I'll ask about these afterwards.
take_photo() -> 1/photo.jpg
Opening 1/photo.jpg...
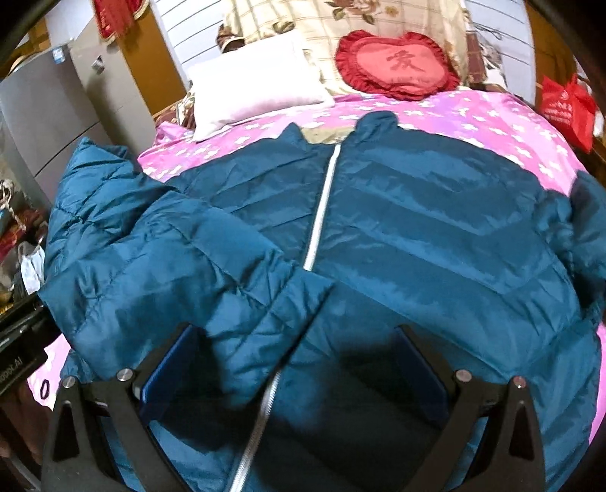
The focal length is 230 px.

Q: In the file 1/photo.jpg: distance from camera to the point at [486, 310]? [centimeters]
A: About 10.5 centimetres from the camera.
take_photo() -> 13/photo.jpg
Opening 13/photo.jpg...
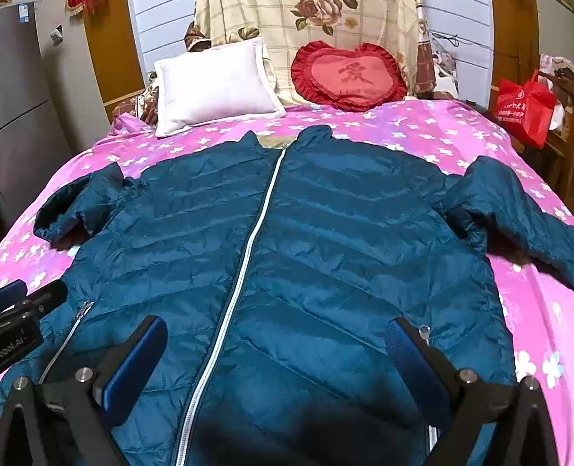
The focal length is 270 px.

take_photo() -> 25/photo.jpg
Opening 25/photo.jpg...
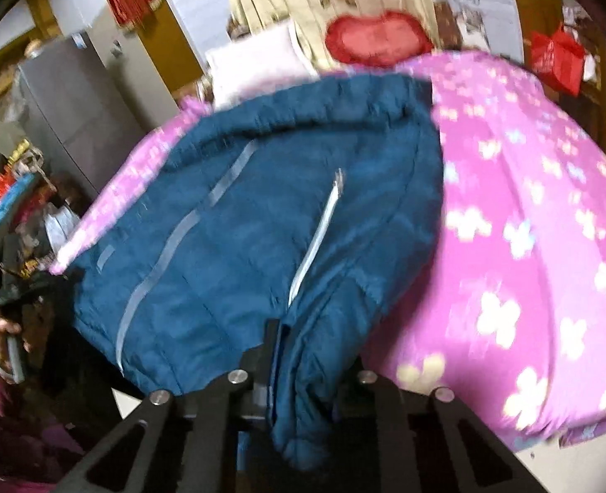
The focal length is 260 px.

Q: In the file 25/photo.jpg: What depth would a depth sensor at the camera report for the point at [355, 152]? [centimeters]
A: 27.5 centimetres, roughly.
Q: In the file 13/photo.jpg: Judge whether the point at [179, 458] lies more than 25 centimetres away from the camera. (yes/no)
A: no
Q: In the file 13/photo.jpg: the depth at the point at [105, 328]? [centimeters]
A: Somewhere near 20.3 centimetres.
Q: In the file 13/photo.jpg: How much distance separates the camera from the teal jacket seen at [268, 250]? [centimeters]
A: That's 28.0 centimetres.
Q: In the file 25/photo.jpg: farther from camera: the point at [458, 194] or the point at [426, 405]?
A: The more distant is the point at [458, 194].
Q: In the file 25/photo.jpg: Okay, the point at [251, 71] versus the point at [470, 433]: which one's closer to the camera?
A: The closer one is the point at [470, 433].
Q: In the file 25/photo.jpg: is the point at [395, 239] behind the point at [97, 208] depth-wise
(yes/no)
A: no
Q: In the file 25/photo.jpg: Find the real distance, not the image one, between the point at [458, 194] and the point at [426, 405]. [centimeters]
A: Just about 22.2 centimetres.
